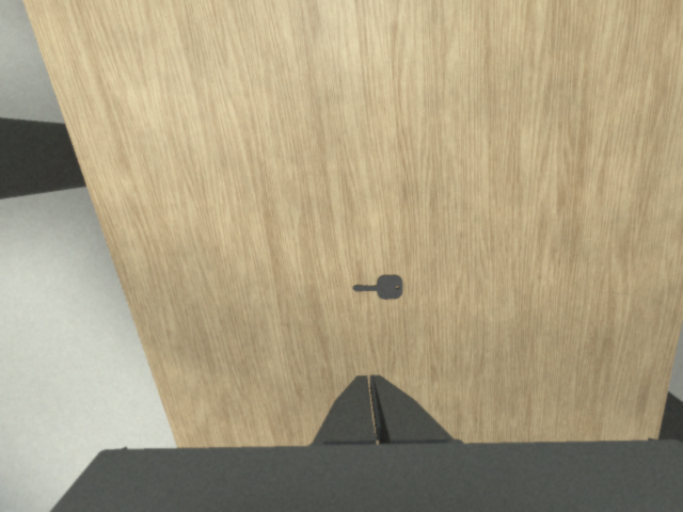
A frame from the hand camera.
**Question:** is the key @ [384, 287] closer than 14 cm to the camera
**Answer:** no

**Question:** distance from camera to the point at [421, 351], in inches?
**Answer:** Depth: 13.6 in.

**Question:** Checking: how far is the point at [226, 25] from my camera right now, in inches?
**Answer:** Estimated at 10.3 in.

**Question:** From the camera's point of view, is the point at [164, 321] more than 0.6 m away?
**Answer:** no

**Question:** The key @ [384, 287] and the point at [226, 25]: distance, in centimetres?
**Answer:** The distance is about 25.4 cm.

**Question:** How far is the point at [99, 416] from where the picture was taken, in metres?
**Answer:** The camera is 1.473 m from the point at [99, 416].

